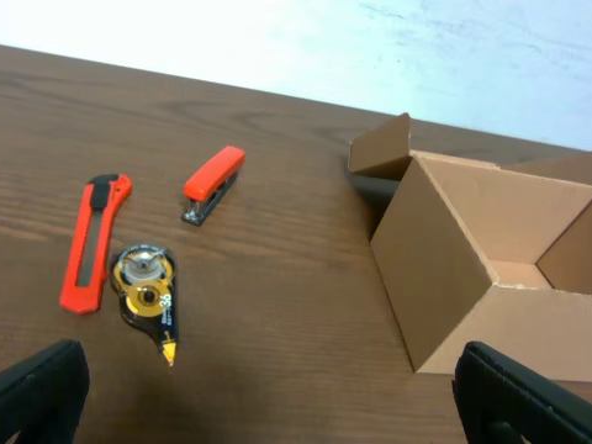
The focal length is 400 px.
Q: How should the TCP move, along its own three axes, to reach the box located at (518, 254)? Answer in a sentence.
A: Measured from the fingertips in the gripper frame, the box located at (518, 254) lies 9.8 inches right, 5.1 inches down and 10.6 inches forward.
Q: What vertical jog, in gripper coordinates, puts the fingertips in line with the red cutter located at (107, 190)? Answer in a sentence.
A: The TCP, moving up or down in the gripper's own frame to center on the red cutter located at (107, 190), needs to go 2.1 inches down.
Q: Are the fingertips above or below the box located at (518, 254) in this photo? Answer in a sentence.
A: In the photo, the fingertips are below the box located at (518, 254).
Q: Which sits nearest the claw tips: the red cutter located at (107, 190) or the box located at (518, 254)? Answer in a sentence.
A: Of the red cutter located at (107, 190) and the box, the one closer to the gripper's fingertips is the red cutter.
